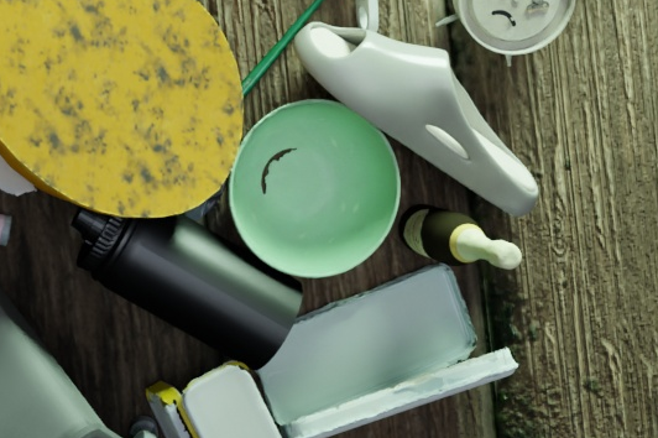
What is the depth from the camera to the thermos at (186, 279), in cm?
96.5
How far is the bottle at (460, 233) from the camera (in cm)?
95.5
